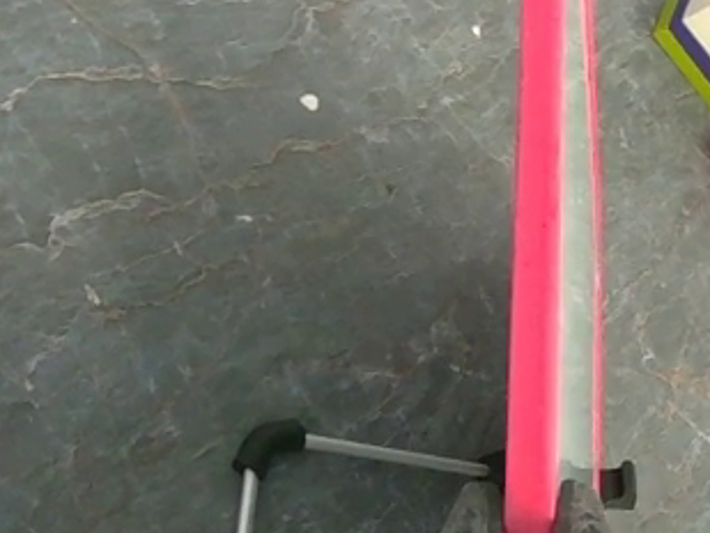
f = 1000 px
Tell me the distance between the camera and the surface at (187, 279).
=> About 13.1 inches
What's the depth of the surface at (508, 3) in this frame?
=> About 17.8 inches
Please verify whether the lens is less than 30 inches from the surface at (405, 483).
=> Yep
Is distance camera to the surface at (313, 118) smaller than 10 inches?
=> Nope
